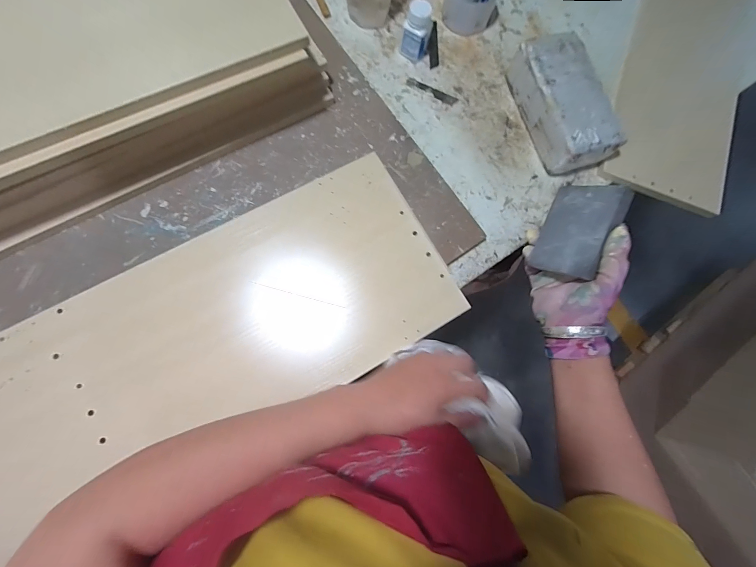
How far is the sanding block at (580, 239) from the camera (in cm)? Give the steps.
Opposite edges: (611, 184), (566, 281)
True size ≈ 11.8 cm
Size in pixels = √((611 - 566)² + (281 - 184)²) = 107 px
Focal length ≈ 320 px
Depth = focal length × true size / size in pixels = 320 × 11.8 / 107 = 35.3 cm
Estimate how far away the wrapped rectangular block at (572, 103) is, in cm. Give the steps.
Opposite edges: (534, 37), (589, 166)
True size ≈ 22.4 cm
Size in pixels = √((589 - 534)² + (166 - 37)²) = 140 px
Depth = focal length × true size / size in pixels = 320 × 22.4 / 140 = 51.2 cm
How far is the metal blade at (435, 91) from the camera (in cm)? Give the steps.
Opposite edges: (406, 80), (455, 102)
True size ≈ 9.1 cm
Size in pixels = √((455 - 406)² + (102 - 80)²) = 54 px
Depth = focal length × true size / size in pixels = 320 × 9.1 / 54 = 53.9 cm
